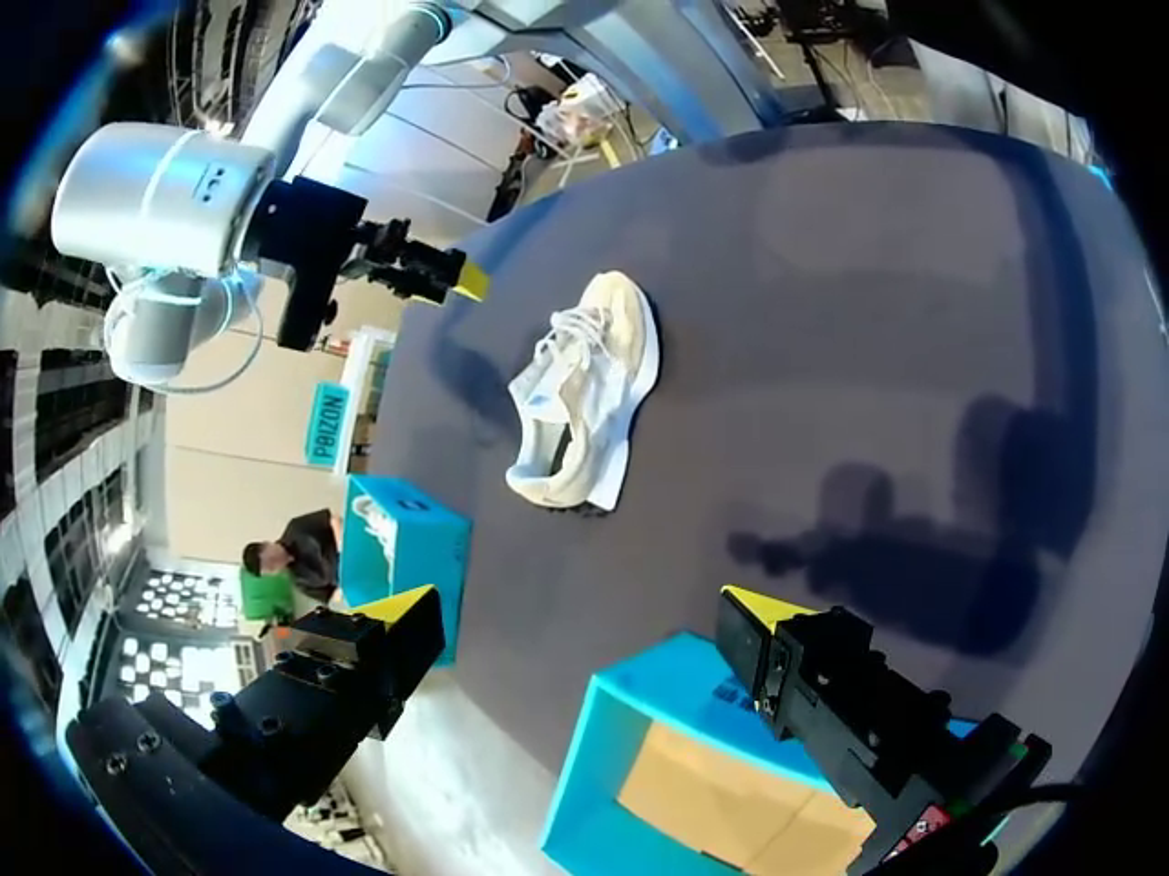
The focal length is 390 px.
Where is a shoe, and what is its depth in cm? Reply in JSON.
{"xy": [587, 382], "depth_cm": 37.6}
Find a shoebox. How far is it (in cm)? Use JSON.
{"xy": [428, 539], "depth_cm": 57.9}
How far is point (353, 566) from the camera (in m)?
0.808
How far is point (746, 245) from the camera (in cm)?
36.5
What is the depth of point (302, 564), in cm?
168.9
